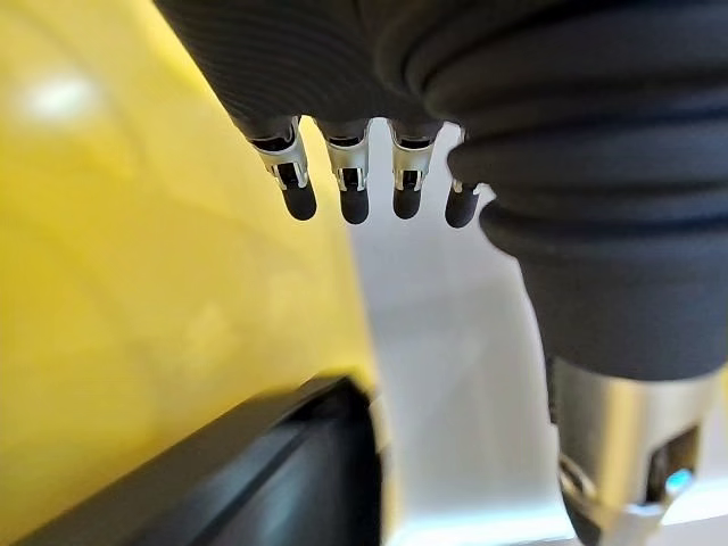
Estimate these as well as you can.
How far back from the lens is point 464,156?
=> From the viewpoint of this photo, point 464,156 is 63 mm away.
What's the spatial distance between point 490,222 and point 464,156?
=> Point 464,156 lies at a distance from point 490,222 of about 13 mm.
How far off is point 238,457 from whoever took this picture?
=> The camera sees point 238,457 at a depth of 138 mm.
what depth is point 503,212 at
=> Point 503,212 has a depth from the camera of 63 mm.
what is the distance from camera to point 91,504 minus the distance to point 601,149
=> Relative to the camera, point 91,504 is deeper than point 601,149 by 69 mm.
